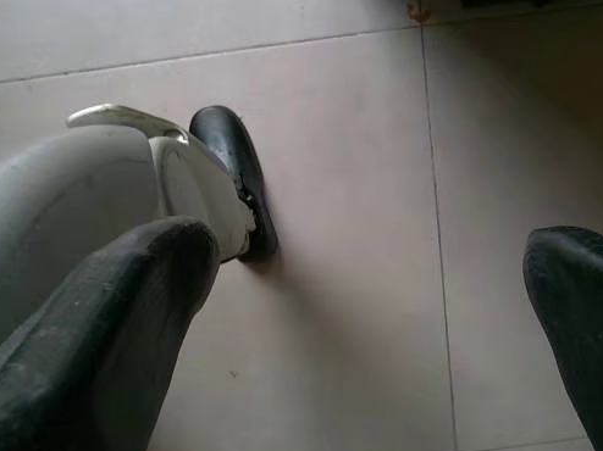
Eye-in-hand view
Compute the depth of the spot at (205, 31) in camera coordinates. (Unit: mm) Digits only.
579

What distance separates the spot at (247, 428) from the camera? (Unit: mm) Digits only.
703

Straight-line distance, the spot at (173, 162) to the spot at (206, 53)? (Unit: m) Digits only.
0.382

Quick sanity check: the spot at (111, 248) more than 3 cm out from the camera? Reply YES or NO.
YES

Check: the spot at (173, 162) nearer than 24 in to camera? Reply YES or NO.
YES

